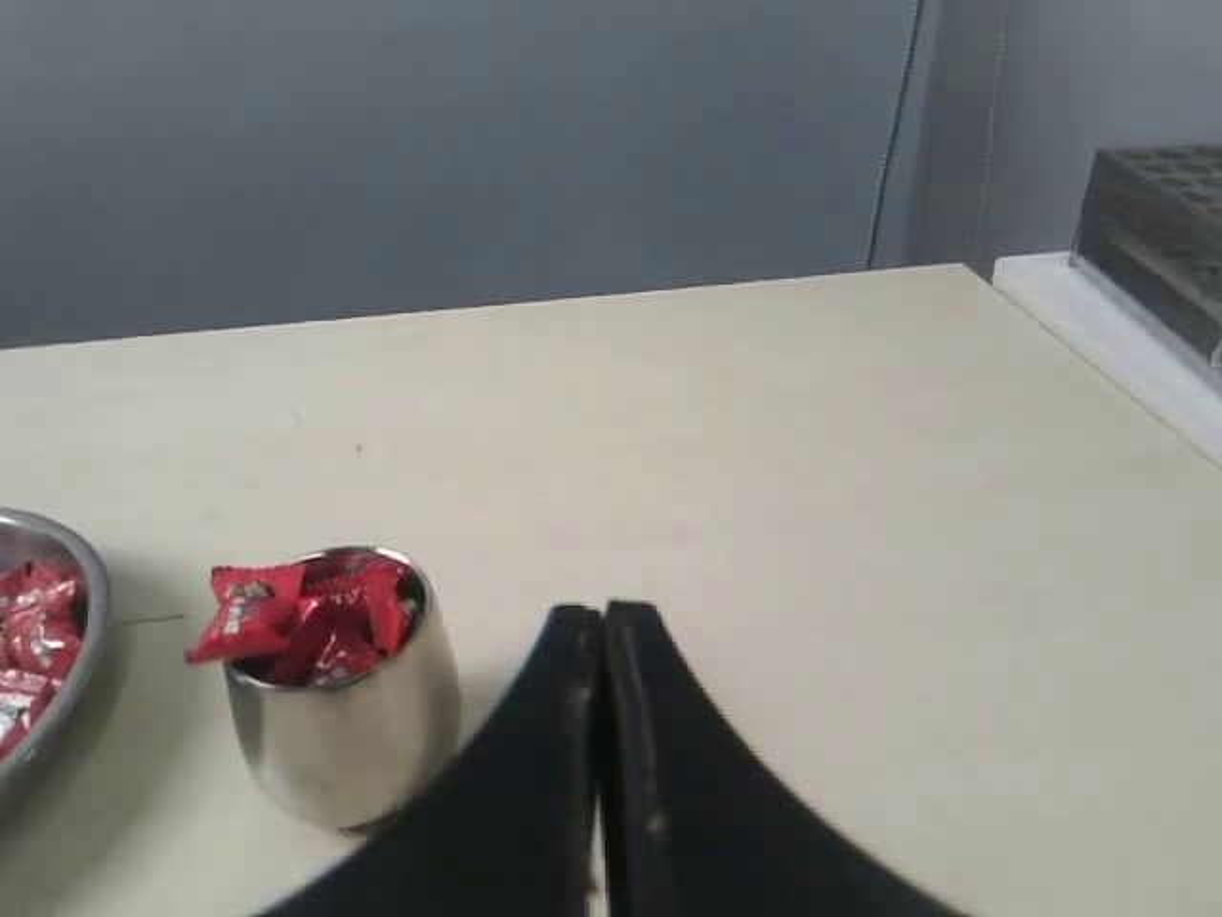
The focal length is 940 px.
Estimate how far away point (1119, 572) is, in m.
0.423
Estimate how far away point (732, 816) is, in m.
0.071
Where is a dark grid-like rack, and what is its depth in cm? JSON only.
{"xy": [1159, 209], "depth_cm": 56.9}
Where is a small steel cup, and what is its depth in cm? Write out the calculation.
Position in the image: (354, 726)
Opposite edges: (234, 711), (454, 664)
Apparent size = √((454 − 234)² + (711 − 664)²) = 225 px
Physical size ≈ 6.9 cm
Depth = focal length × physical size ÷ apparent size = 940 × 6.9 ÷ 225 = 28.8 cm
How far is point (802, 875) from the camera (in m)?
0.063
